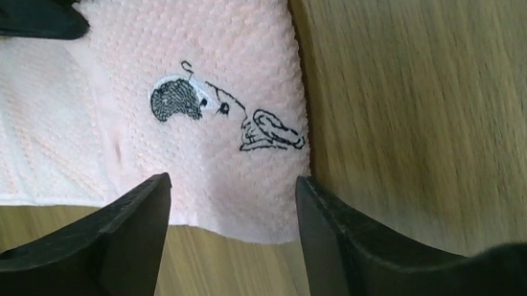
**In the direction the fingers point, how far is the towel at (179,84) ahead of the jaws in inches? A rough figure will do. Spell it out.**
Two inches

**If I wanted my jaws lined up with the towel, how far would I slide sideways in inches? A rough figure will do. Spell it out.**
Left one inch

